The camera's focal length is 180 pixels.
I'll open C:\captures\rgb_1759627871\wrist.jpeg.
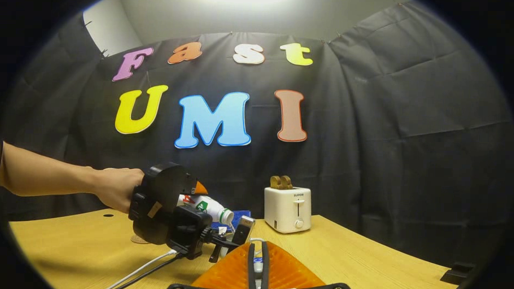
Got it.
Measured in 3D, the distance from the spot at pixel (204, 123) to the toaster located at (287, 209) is 22.8 inches.
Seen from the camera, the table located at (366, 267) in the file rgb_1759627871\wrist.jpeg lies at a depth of 7.6 inches.
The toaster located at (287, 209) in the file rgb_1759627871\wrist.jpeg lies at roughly 19.5 inches from the camera.
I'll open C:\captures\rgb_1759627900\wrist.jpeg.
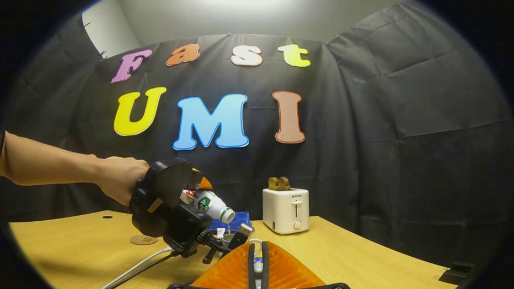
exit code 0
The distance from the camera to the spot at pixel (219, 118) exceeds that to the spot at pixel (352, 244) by 19.3 inches.
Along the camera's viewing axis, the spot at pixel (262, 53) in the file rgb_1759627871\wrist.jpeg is 38.5 inches out.
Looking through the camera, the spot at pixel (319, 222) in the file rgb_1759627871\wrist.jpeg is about 22.8 inches away.
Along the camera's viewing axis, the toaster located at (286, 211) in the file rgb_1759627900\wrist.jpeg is 19.6 inches out.
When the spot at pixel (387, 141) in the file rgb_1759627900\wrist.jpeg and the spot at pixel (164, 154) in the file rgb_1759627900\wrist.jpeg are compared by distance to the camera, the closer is the spot at pixel (387, 141) in the file rgb_1759627900\wrist.jpeg.
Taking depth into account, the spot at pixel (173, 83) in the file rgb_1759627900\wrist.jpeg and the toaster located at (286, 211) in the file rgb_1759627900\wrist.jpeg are 37.3 inches apart.
